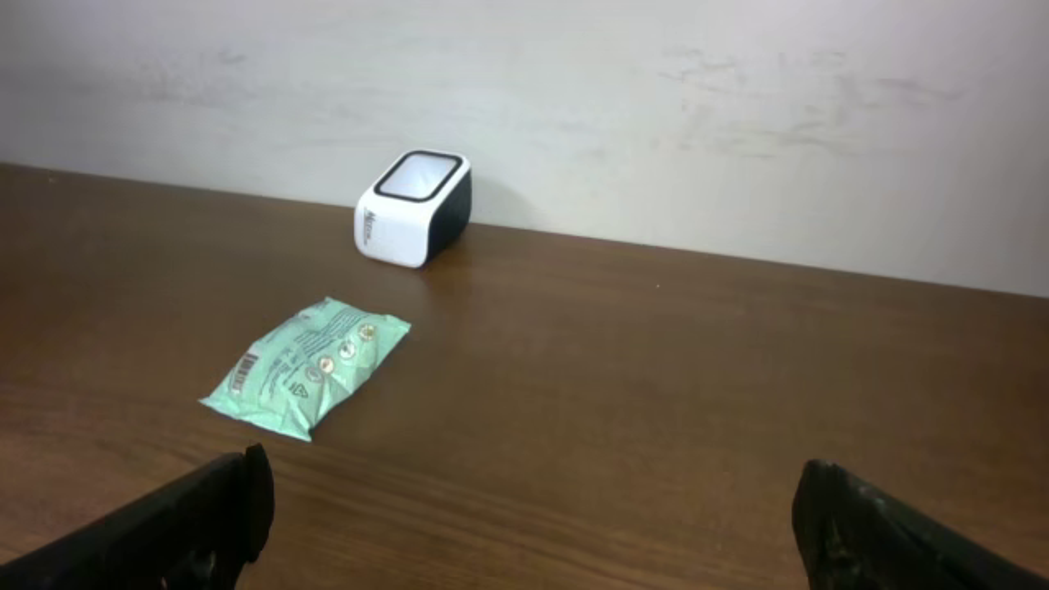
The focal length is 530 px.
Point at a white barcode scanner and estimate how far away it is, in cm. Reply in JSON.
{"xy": [413, 207], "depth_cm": 52.6}
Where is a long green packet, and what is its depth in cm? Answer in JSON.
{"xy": [304, 367], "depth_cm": 33.5}
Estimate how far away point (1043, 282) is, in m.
0.535
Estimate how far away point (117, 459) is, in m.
0.316
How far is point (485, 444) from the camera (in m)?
0.338
